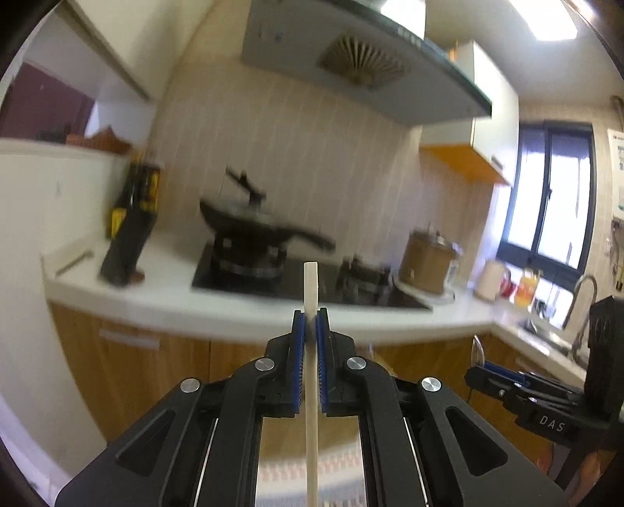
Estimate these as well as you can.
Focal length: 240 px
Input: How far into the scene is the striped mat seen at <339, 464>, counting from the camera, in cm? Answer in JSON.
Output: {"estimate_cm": 25.8}
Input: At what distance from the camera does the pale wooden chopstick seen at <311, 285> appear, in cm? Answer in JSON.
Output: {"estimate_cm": 13.5}
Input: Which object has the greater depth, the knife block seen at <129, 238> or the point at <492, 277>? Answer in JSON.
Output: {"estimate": "point at <492, 277>"}
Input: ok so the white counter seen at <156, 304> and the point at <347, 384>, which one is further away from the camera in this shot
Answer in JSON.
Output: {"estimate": "white counter seen at <156, 304>"}
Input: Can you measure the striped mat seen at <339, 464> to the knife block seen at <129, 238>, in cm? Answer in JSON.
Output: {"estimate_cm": 54.5}
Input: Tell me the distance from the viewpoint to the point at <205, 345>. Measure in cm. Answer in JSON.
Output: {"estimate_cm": 41.7}
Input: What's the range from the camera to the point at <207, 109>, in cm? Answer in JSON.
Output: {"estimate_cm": 74.9}
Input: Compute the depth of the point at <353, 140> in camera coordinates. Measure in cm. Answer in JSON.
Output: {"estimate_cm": 97.8}
